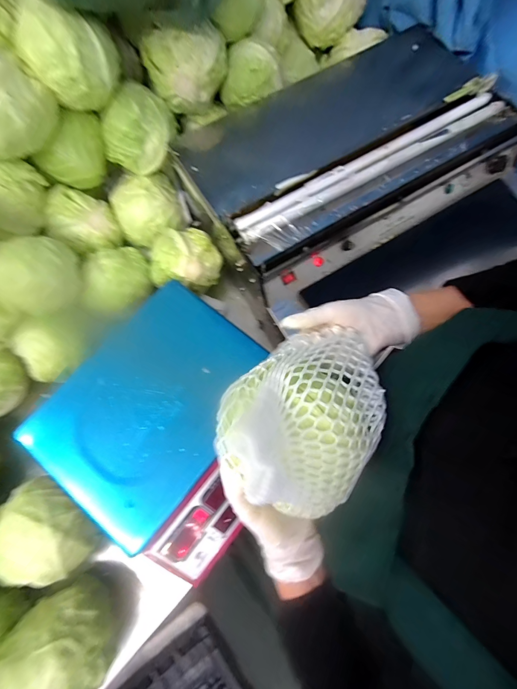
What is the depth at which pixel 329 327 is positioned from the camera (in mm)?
305

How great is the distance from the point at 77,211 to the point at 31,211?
60 millimetres

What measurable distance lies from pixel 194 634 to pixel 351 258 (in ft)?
2.054

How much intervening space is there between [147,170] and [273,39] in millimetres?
310

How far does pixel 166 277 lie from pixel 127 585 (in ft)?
1.518

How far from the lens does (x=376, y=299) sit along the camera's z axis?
33.6 centimetres

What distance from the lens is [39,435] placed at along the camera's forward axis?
0.370 m

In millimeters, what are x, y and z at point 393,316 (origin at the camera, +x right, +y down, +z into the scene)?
(146, -29, 330)

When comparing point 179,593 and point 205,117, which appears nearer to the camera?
point 179,593

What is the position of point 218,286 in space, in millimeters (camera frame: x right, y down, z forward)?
(-72, -103, 542)

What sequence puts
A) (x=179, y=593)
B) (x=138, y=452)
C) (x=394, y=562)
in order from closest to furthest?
(x=394, y=562), (x=138, y=452), (x=179, y=593)

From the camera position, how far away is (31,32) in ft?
1.167

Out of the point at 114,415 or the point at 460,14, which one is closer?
the point at 114,415

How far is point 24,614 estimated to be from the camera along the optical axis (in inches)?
14.25

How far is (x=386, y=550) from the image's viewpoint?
7.58 inches

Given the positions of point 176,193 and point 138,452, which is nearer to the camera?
point 138,452

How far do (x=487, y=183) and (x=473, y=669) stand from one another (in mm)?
615

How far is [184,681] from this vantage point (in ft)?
1.433

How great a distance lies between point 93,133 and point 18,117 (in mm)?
119

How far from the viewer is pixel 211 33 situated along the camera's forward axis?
0.436 meters

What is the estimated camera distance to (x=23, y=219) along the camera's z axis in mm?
444

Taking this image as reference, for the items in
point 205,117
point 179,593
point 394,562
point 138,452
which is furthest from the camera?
point 205,117

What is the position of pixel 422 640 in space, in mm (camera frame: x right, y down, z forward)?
(86, 155, 155)
